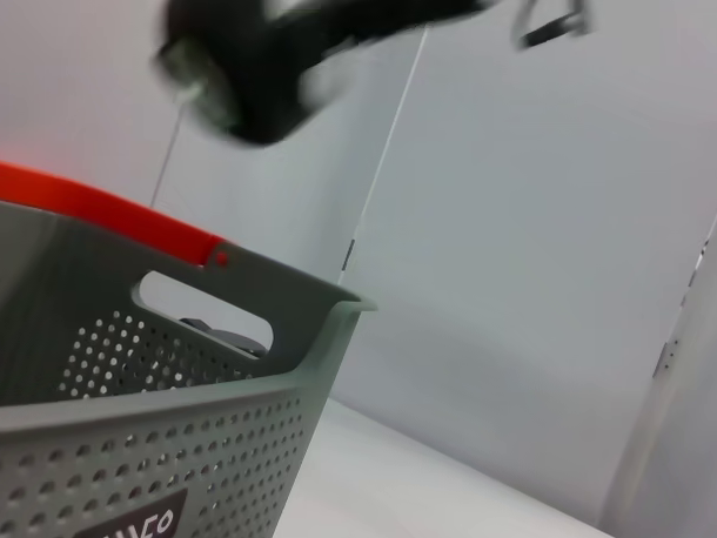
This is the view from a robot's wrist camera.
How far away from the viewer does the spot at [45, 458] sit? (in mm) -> 202 mm.
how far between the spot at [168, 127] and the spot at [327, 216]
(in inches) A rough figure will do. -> 12 in.
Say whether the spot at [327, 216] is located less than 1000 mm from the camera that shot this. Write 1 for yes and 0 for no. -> 1
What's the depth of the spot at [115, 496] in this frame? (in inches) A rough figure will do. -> 9 in.
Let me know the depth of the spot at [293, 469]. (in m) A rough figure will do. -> 0.37 m.
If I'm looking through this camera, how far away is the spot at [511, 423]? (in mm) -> 829 mm.
